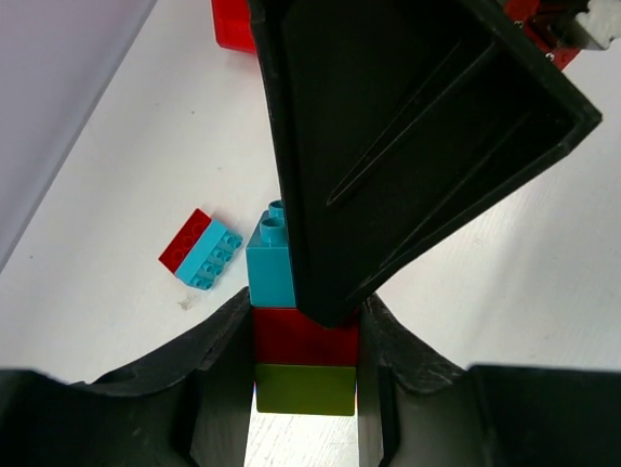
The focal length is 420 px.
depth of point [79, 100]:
551 millimeters
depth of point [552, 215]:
326 millimeters
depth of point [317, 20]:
78 millimeters
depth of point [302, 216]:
100 millimeters
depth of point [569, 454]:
29 millimeters
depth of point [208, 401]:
83 millimeters
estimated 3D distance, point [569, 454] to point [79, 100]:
637 millimeters
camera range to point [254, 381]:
133 millimeters
